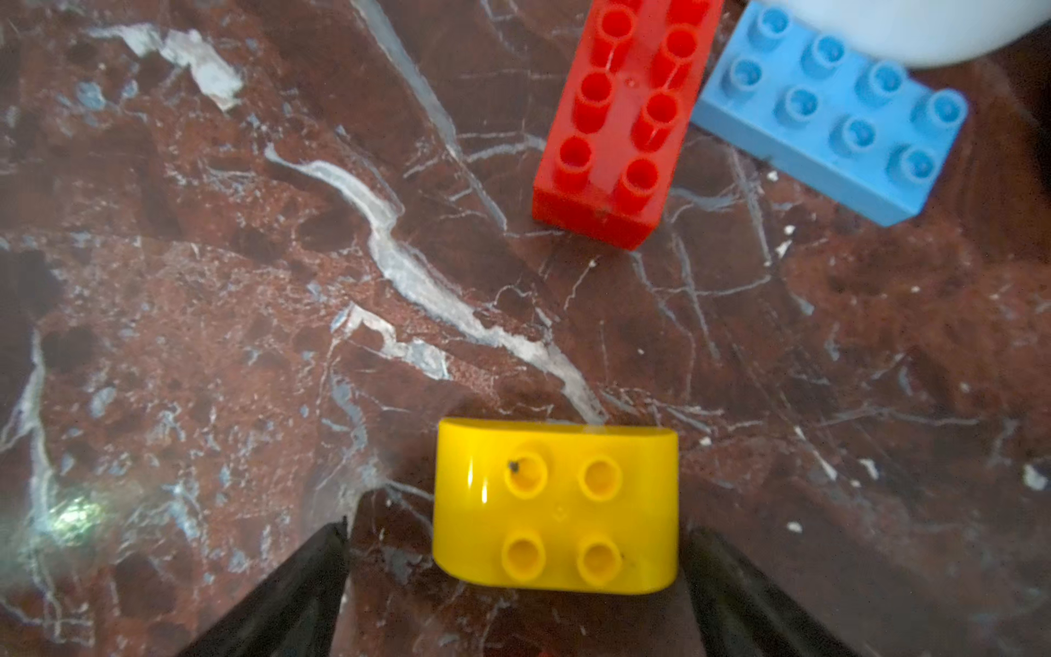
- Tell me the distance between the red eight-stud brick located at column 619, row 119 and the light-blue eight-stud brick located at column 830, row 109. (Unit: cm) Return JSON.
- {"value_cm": 6}
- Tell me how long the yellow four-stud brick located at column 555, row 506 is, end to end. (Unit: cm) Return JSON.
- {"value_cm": 6}
